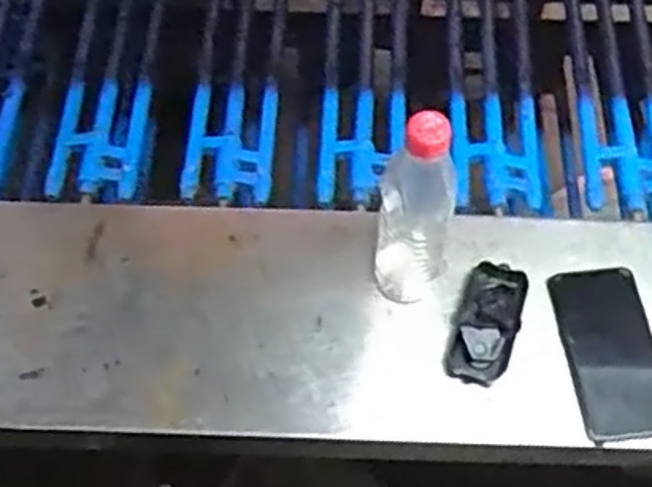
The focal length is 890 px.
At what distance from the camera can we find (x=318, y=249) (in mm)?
843

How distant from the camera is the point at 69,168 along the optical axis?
0.941m

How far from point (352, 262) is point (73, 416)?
0.284 m

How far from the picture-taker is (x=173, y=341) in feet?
2.619

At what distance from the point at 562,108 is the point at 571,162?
75 mm

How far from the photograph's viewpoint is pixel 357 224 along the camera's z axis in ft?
2.795

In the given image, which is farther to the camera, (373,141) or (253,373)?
(373,141)

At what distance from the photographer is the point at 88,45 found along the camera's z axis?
1027 mm

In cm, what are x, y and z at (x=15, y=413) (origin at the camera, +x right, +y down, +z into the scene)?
(-26.6, 14.5, 75.9)

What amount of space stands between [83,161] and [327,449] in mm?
400

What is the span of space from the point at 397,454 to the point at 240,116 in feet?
1.308

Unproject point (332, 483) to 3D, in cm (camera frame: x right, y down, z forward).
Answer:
(1.0, 36.3, 133.5)

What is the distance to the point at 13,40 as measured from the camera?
1.220m

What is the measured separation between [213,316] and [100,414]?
13.1 centimetres

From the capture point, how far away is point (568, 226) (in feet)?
2.798

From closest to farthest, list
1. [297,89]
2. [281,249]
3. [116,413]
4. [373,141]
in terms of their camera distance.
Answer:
1. [116,413]
2. [281,249]
3. [373,141]
4. [297,89]

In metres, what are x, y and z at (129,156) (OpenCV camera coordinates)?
(-0.206, -0.091, 0.939)

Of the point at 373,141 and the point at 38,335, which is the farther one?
the point at 373,141

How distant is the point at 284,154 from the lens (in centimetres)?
115.7

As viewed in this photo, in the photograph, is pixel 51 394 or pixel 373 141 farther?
pixel 373 141

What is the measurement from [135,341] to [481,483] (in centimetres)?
70.9

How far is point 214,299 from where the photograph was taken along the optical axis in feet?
2.689

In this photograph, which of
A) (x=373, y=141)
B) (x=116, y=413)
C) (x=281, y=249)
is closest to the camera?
(x=116, y=413)
